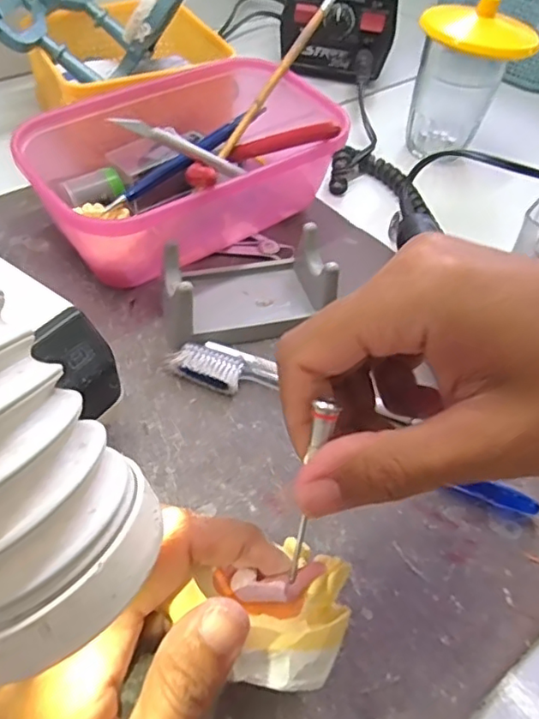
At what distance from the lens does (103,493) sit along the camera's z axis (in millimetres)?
140

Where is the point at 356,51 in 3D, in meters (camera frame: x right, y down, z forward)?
(0.079, -0.281, 0.529)

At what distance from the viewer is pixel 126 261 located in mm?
327

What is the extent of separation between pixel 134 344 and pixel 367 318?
0.182 m

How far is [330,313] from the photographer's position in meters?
0.168

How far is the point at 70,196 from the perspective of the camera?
349mm

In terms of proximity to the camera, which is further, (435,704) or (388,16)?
(388,16)

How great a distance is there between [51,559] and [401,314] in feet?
0.346

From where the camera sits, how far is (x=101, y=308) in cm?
33.0

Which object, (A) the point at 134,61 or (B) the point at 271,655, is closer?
(B) the point at 271,655

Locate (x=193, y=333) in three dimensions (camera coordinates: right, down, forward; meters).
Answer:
(-0.042, -0.014, 0.315)

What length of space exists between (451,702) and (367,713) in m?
0.033

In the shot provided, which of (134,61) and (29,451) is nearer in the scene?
(29,451)

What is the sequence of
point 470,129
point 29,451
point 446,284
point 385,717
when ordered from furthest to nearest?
point 470,129 > point 385,717 > point 446,284 > point 29,451

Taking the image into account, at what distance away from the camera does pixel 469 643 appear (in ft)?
0.784

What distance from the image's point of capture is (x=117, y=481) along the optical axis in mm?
146

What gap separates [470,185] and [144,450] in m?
0.331

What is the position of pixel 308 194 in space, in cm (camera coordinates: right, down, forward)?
(2.7, -11.4, 40.2)

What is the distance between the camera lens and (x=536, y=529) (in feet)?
0.902

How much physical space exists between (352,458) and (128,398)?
15.9 cm

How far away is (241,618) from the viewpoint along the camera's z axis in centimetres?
16.7

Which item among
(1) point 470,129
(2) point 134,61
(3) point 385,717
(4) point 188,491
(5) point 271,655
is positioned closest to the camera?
(5) point 271,655
